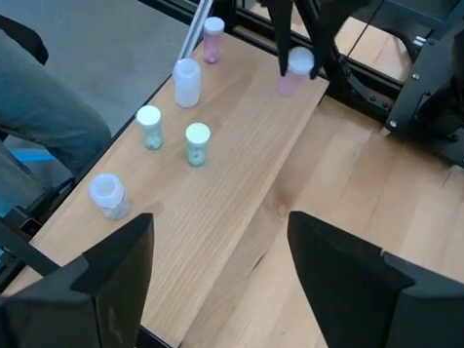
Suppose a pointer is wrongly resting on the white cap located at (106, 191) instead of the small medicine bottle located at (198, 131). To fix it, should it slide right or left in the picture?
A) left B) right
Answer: B
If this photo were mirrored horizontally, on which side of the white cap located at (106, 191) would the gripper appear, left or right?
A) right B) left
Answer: B
